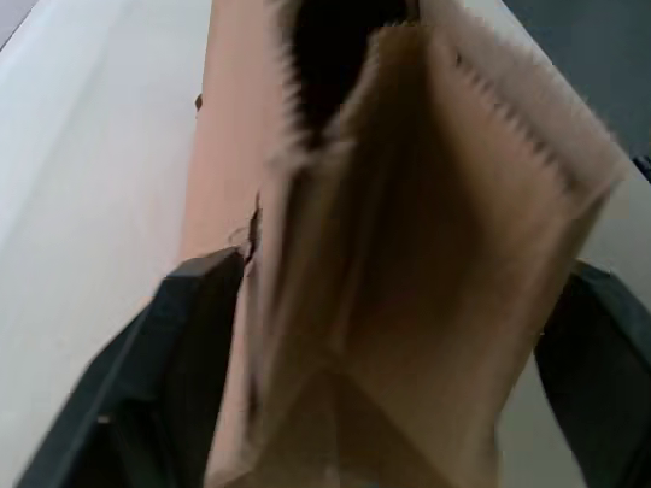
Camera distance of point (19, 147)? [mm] 232 mm.
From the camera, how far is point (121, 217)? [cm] 20.9 cm.
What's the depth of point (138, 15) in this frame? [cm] 33.4 cm.
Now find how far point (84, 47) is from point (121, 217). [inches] 6.1 in.
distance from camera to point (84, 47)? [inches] 11.7 in.
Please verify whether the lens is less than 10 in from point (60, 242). Yes.
